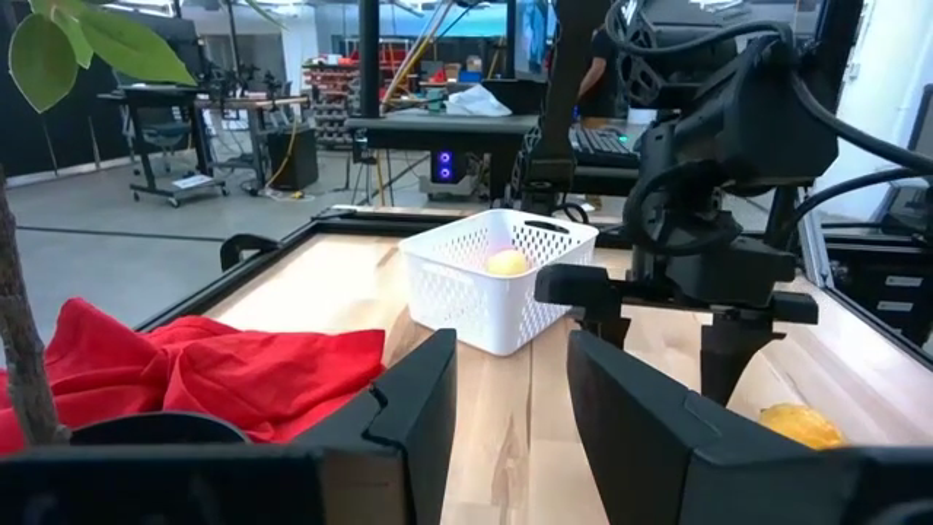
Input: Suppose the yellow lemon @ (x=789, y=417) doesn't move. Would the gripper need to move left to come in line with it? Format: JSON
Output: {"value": false}
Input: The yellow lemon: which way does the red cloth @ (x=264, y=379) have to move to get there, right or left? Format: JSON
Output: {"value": "right"}
